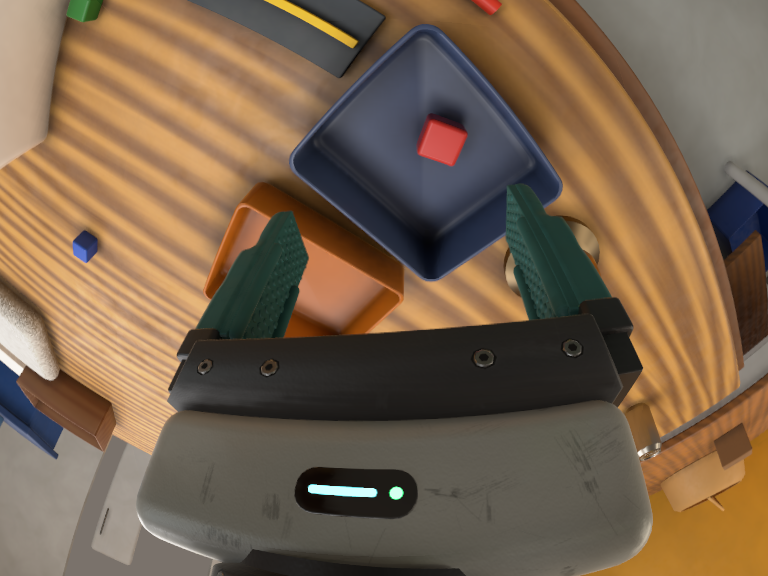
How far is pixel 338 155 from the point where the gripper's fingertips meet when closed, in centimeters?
19.8

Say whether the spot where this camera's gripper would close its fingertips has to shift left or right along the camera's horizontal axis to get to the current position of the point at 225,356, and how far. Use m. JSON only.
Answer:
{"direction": "left", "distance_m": 0.044}

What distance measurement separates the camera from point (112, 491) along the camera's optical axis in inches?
103.26

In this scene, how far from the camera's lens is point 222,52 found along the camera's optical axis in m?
0.247

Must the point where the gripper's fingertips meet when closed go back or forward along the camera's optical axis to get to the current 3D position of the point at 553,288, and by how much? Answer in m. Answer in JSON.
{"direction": "back", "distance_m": 0.065}

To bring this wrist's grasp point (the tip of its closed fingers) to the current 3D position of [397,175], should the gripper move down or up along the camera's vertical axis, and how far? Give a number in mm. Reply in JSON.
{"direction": "up", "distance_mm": 82}

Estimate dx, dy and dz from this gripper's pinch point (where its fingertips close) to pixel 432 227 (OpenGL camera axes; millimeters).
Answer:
(45, 36, -211)

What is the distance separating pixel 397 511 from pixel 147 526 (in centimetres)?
4.9

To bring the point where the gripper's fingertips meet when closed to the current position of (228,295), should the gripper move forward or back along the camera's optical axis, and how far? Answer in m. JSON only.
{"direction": "back", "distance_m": 0.045}

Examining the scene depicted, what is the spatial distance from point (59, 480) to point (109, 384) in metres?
3.419

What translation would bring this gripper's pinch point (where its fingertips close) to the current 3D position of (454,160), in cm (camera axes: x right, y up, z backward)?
(5.4, 8.2, -13.0)

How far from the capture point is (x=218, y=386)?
0.066m

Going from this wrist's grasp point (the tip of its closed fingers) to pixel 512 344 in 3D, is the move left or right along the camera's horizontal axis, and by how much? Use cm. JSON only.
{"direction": "right", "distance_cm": 1.7}

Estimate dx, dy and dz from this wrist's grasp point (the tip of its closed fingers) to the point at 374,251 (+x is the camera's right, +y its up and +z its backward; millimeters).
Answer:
(-18, 11, -230)

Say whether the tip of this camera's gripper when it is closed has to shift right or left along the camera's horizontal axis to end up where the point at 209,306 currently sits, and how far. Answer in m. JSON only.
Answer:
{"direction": "left", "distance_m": 0.066}

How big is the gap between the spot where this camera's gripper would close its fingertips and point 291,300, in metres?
0.059

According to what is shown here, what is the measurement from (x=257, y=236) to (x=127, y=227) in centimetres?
21.8

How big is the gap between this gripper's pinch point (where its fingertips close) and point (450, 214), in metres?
0.214

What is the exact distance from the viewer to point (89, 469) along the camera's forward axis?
2.355 meters

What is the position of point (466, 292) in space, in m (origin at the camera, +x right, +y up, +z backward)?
(0.105, -0.006, -0.428)
